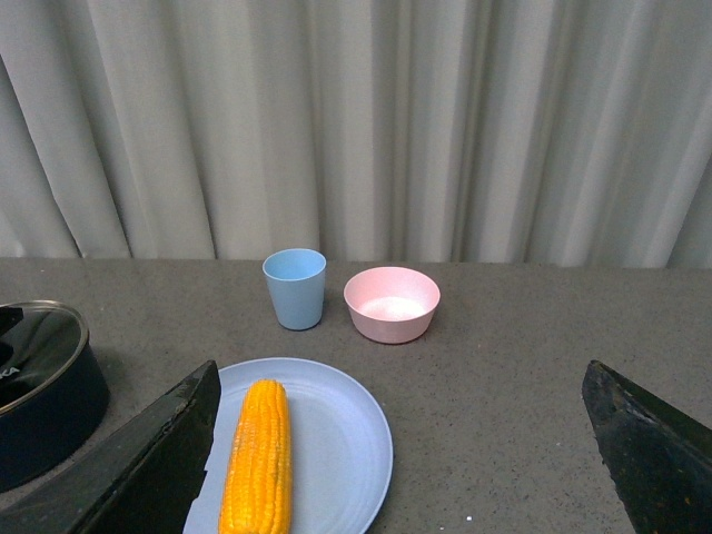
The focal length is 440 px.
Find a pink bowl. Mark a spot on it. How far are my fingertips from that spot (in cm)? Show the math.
Where the fingertips would meet: pixel (391, 371), depth ≈ 10.0 cm
Pink bowl: pixel (392, 300), depth ≈ 61.2 cm
Ahead = object depth - fingertip depth = 61.2 - 10.0 = 51.2 cm
Right of the fingertips ≈ 4.1 cm
Down from the fingertips ≈ 1.7 cm
Straight-line distance = √(ahead² + right² + down²) = √(51.2² + 4.1² + 1.7²) = 51.4 cm
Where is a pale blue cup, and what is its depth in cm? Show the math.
Pixel: (287, 269)
Edges: (294, 249), (294, 329)
Size in pixels = 329 - 249 = 80 px
Physical size ≈ 10.5 cm
Depth = focal length × physical size / size in pixels = 440 × 10.5 / 80 = 57.8 cm
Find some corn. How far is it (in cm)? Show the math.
Pixel: (258, 483)
Edges: (230, 456), (290, 456)
Size in pixels = 290 - 230 = 60 px
Physical size ≈ 4.8 cm
Depth = focal length × physical size / size in pixels = 440 × 4.8 / 60 = 35.2 cm
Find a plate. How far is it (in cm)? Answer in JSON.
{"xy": [342, 442], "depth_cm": 40.8}
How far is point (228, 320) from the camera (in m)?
0.58
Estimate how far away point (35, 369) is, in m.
0.47
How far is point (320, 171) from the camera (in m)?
0.67
